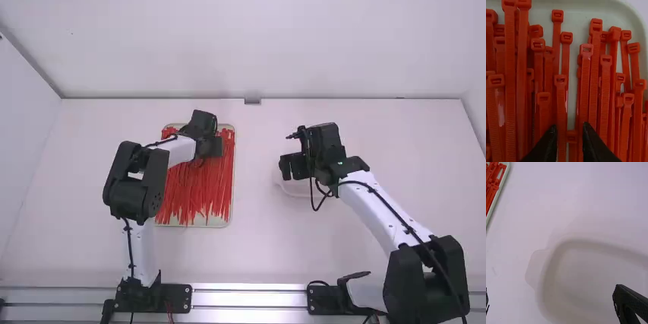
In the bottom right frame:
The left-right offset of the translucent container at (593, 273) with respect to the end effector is 0.074 m right.
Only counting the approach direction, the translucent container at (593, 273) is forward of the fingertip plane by 0.115 m.
